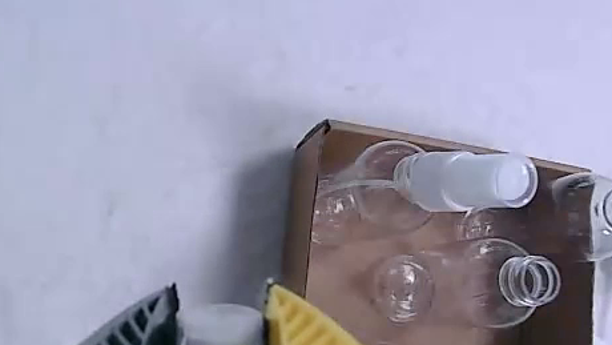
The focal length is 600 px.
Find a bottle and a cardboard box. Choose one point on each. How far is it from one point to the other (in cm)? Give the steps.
Bottle: pixel (482, 283), depth: about 35.3 cm
Cardboard box: pixel (327, 276), depth: about 33.5 cm
Gap in the image plane: about 9.3 cm
Depth gap = 35.3 - 33.5 = 1.8 cm
Distance = sqrt(gap in the image plane^2 + depth gap^2) = sqrt(9.3^2 + 1.8^2) = 9.5 cm
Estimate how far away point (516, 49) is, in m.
0.40
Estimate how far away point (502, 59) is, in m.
0.40
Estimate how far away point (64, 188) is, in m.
0.32
